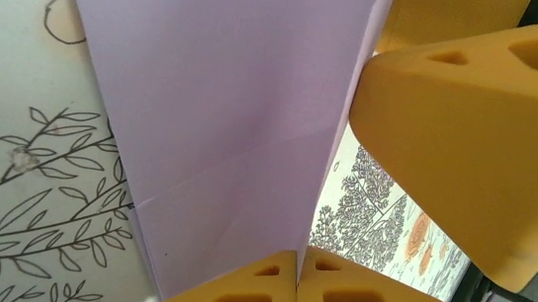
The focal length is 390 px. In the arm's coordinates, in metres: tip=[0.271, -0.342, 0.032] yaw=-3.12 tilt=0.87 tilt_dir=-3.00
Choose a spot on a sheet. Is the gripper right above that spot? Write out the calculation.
Sheet: pixel (224, 36)
Spot straight below the gripper: (252, 243)
Gap right in the image: about -0.003 m
Gap up in the image: about 0.054 m
Image right, in the arm's axes = (cos(yaw), sin(yaw)) = (cos(-3.12), sin(-3.12)) = (-1.000, -0.022)
Image up, in the arm's axes = (-sin(yaw), cos(yaw)) = (0.022, -1.000)
Move = gap right * image right + gap up * image up = -0.003 * (-1.000, -0.022) + 0.054 * (0.022, -1.000) = (0.004, -0.054) m
New position = tip + move = (0.271, -0.342) + (0.004, -0.054) = (0.275, -0.396) m
Length of the move = sqrt(0.004^2 + (-0.054)^2) = 0.054 m
Lined up (within 0.02 m)? 0.054 >= 0.02, so no
